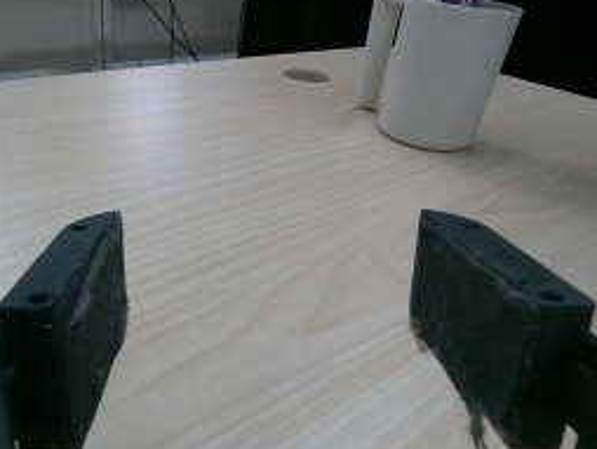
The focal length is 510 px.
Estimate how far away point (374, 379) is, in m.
0.173
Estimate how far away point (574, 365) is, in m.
0.068
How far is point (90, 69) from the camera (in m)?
1.635
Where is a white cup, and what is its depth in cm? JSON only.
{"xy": [433, 74], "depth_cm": 33.5}
